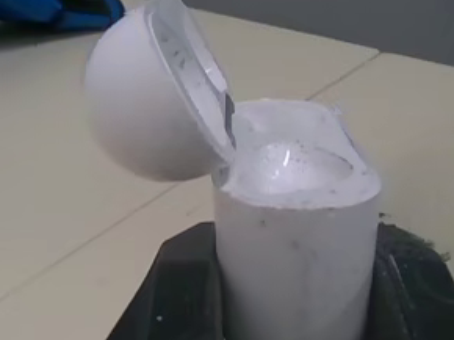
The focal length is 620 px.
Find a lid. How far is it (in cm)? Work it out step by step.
Pixel: (160, 104)
Opposite edges: (116, 24), (197, 177)
Apparent span = √((197 − 116)² + (177 − 24)²) = 173 px
Physical span ≈ 2.0 cm
Depth = focal length × physical span ÷ apparent span = 620 × 2.0 ÷ 173 = 7.2 cm
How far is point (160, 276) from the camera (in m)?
0.075
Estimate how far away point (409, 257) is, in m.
0.078
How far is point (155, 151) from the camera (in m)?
0.069
